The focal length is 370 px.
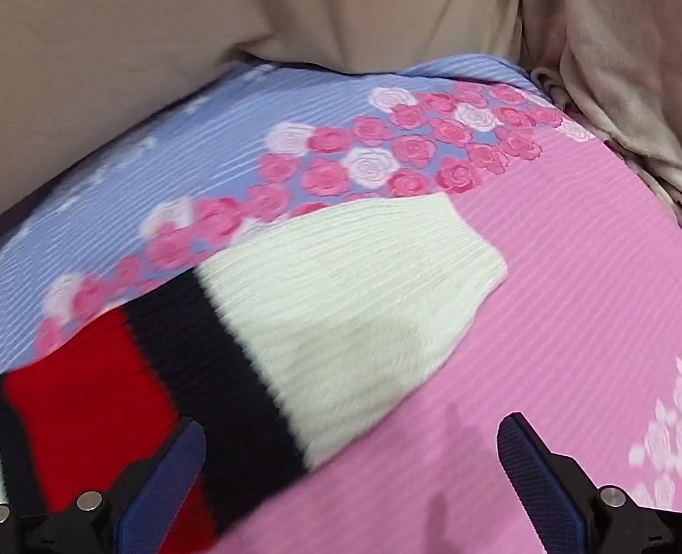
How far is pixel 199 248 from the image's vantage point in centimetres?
21.3

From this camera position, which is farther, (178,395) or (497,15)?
(497,15)

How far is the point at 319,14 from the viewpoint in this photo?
0.245 metres

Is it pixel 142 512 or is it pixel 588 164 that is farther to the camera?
pixel 588 164

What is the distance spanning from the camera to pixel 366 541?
0.128 metres

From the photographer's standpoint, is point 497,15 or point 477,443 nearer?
point 477,443

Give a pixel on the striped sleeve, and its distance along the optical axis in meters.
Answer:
[291,336], 0.173 meters

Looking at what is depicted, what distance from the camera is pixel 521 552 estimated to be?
0.117 m

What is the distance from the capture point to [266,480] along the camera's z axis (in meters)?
0.140

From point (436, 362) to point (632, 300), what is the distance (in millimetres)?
140

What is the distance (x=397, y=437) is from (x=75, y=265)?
23.8cm

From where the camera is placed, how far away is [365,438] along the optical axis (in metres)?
0.155

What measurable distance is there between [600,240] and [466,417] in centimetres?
15.4

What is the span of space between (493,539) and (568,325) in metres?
0.119

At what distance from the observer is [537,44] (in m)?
0.323

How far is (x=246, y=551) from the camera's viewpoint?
12.7 centimetres

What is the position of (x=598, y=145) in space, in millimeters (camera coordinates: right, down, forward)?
(219, -121, 253)

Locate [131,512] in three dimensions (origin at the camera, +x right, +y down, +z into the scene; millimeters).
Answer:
(-47, 50, 61)
